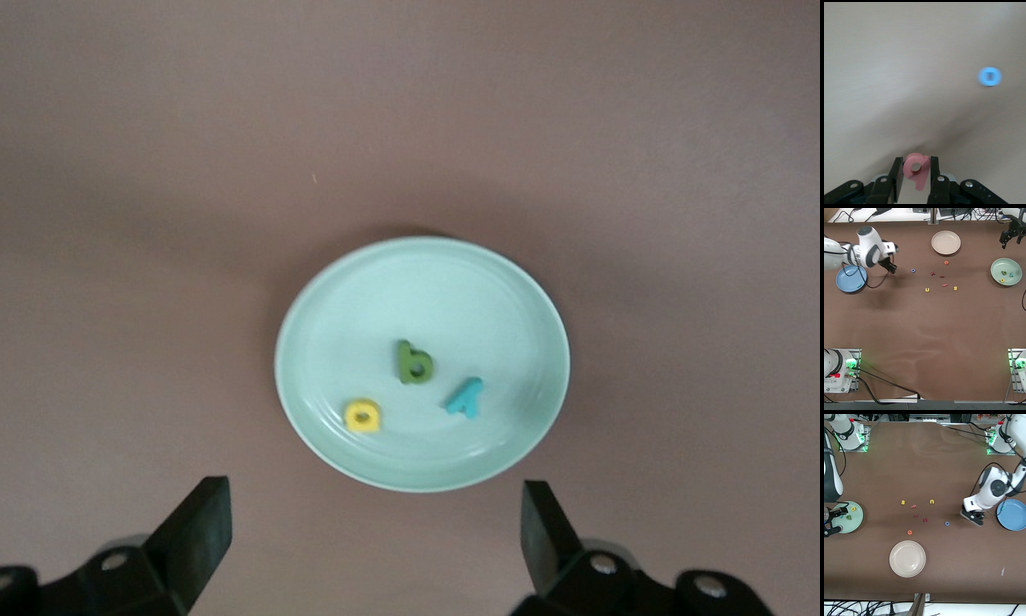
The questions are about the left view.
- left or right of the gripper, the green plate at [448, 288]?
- Right
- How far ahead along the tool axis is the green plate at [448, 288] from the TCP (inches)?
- Approx. 6.9in
